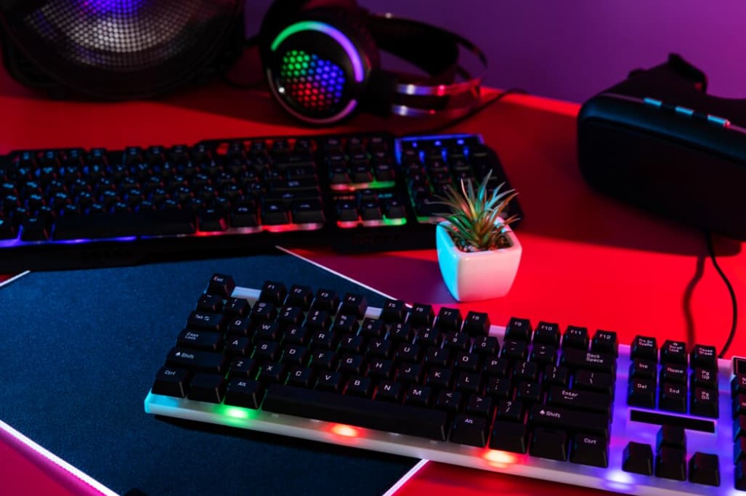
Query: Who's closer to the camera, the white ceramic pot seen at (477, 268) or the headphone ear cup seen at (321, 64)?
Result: the white ceramic pot
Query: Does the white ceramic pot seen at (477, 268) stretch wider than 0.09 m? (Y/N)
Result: N
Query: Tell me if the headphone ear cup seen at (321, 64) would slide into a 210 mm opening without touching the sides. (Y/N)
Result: Y
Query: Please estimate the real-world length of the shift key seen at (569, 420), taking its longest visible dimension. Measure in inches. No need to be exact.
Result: 2 in
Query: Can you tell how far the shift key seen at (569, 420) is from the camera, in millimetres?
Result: 729 mm
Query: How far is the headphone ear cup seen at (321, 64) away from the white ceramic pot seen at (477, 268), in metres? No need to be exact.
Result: 0.28 m
